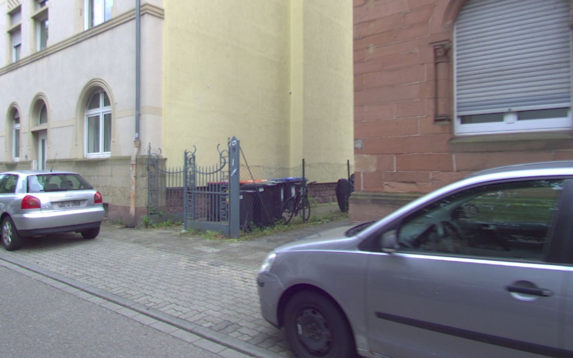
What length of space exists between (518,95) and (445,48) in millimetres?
1093

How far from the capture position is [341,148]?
16593 mm

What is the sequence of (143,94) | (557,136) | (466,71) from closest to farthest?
(557,136), (466,71), (143,94)

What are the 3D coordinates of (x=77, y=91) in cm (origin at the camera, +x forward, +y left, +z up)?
(1157, 626, 255)

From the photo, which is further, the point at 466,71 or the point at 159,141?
the point at 159,141

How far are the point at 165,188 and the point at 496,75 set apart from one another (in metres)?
7.44

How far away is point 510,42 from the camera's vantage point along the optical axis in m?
5.54

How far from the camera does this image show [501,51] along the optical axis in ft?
18.4

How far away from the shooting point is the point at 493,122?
5.74 metres

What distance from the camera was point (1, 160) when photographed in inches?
591

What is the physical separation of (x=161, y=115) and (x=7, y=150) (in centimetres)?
909

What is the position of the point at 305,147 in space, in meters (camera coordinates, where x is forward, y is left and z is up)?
(14.36, -0.63, 1.08)

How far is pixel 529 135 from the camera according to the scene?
530 centimetres

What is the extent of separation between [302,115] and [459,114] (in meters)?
8.63

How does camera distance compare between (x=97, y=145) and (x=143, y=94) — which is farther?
(x=97, y=145)

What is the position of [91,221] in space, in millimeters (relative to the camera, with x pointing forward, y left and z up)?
(7527, 3759, -805)

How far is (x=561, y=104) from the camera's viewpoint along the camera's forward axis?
17.8ft

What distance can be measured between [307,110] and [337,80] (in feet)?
8.52

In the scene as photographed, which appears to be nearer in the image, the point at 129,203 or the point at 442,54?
the point at 442,54

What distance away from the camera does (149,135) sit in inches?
381

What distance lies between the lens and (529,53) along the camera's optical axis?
546 centimetres

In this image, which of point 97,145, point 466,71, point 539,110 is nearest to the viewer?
point 539,110

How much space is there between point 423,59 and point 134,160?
6.87 meters
